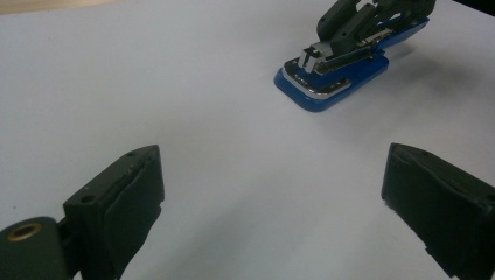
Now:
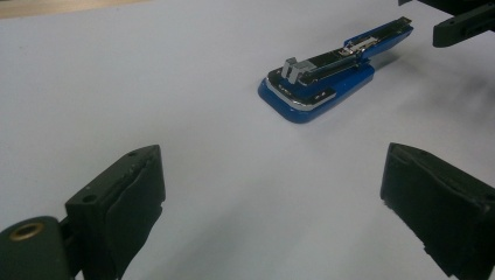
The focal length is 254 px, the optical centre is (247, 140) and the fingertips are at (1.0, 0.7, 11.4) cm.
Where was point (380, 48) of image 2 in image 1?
[394, 39]
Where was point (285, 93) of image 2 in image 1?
[302, 82]
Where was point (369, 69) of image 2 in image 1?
[384, 60]
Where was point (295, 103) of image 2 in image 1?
[311, 91]
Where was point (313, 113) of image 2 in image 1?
[328, 102]
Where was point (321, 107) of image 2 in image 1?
[336, 97]
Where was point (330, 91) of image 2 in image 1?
[346, 81]
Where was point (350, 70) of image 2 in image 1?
[365, 61]
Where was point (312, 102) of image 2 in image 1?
[327, 91]
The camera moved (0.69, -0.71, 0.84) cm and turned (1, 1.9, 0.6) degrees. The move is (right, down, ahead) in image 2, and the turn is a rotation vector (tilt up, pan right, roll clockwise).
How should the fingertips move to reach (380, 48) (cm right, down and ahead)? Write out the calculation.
Match in image 1: (394, 39)
Lens distortion: small
Without the rotation = (394, 39) rotated by (-1, -1.9, -0.6) degrees = (381, 44)
Shift in y = 44 - 48 = -4 px, too small to triangulate
Depth by eye ~ 26.9 cm
Right of the camera = (x - centre x) * depth / focal length = (380 - 247) * 26.9 / 254 = 14.1 cm
Down from the camera = (y - centre y) * depth / focal length = (48 - 140) * 26.9 / 254 = -9.7 cm
From the fingertips = (right, down, depth) - fingertips = (14.1, -9.7, 26.9) - (1.0, 0.7, 11.4) = (13.1, -10.4, 15.5) cm
If I closed now, would that point be between the fingertips? no
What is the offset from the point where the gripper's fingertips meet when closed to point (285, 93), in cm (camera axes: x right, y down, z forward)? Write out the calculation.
Match in image 1: (302, 82)
Lens distortion: small
Without the rotation = (302, 82) rotated by (-1, -1.9, -0.6) degrees = (292, 86)
Shift in x = 292 - 285 = 7 px, too small to triangulate
Depth by eye ~ 21.3 cm
Right of the camera = (x - centre x) * depth / focal length = (285 - 247) * 21.3 / 254 = 3.2 cm
Down from the camera = (y - centre y) * depth / focal length = (93 - 140) * 21.3 / 254 = -3.9 cm
From the fingertips = (right, down, depth) - fingertips = (3.2, -3.9, 21.3) - (1.0, 0.7, 11.4) = (2.2, -4.6, 9.9) cm
If I closed now, would that point be between the fingertips? no
